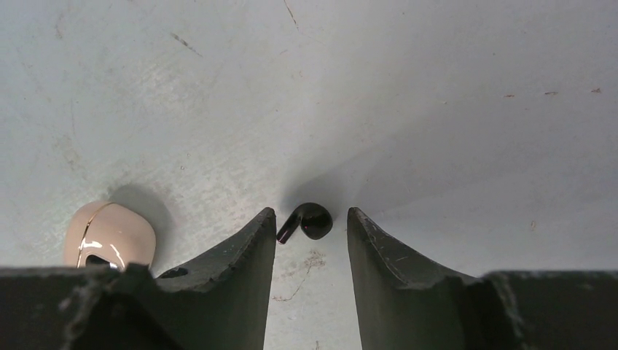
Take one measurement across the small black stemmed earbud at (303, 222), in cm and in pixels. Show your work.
Real span ≈ 2.4 cm
Edges: (283, 225), (331, 218)
Span in pixels = √((331 − 283)² + (225 − 218)²) = 49 px
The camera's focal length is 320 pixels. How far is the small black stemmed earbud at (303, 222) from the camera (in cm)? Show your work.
Depth = focal length × real span ÷ span in pixels = 320 × 2.4 ÷ 49 = 15.7 cm
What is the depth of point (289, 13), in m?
0.130
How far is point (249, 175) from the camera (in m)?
0.155
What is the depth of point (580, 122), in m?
0.123
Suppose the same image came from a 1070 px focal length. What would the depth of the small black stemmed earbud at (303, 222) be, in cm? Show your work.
Depth = focal length × real span ÷ span in pixels = 1070 × 2.4 ÷ 49 = 52.4 cm
